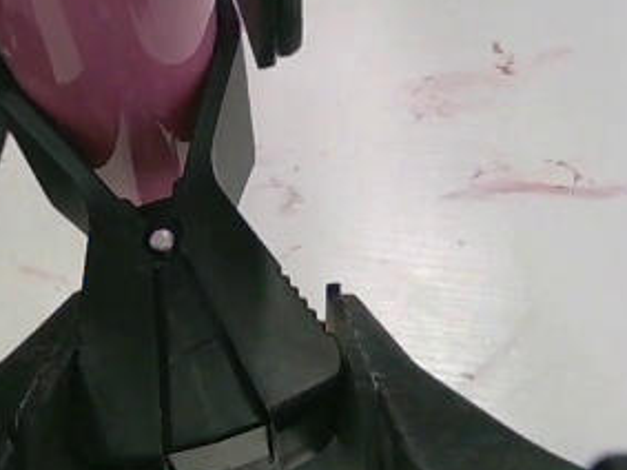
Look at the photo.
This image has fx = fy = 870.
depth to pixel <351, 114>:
49.4 centimetres
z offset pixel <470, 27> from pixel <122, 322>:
39.8 centimetres
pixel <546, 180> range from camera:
47.1 centimetres
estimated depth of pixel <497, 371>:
42.6 centimetres
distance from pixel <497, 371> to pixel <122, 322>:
33.0 centimetres
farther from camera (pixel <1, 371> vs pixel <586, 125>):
pixel <586, 125>
